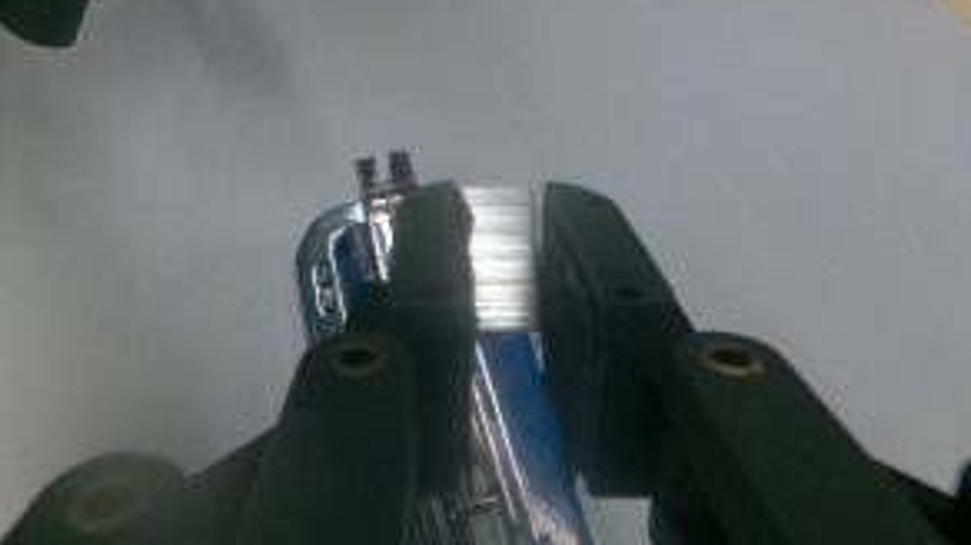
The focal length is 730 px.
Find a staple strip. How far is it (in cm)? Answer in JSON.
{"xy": [497, 254], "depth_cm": 9.2}
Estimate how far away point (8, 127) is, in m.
0.25
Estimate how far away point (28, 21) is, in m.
0.17
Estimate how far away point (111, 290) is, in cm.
21.2
